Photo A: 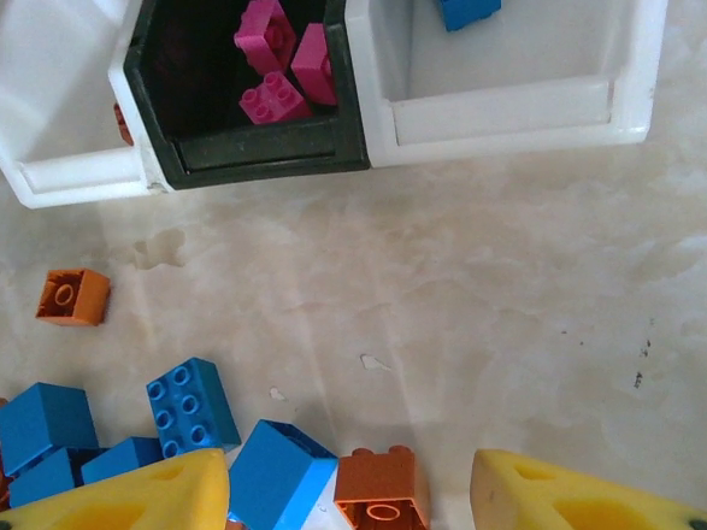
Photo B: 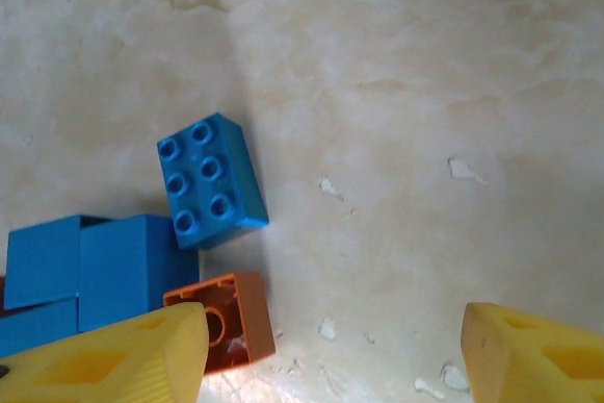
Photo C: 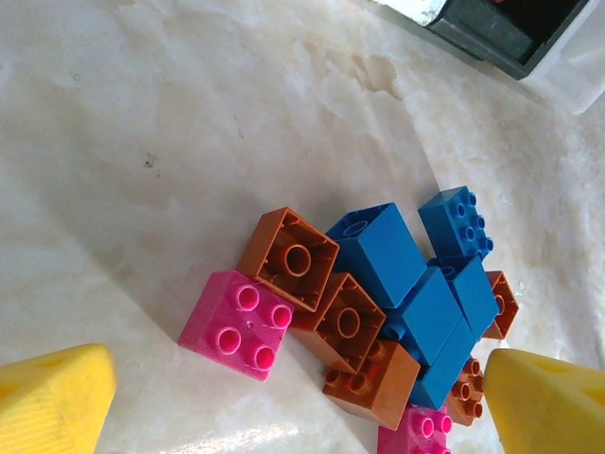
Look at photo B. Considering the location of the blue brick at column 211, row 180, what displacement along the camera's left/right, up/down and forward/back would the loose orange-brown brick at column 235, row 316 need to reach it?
0.5 inches to the left / 1.9 inches up / 0.5 inches forward

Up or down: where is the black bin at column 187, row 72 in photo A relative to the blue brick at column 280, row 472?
up

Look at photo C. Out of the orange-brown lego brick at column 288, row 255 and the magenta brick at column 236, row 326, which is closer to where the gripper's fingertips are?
the magenta brick

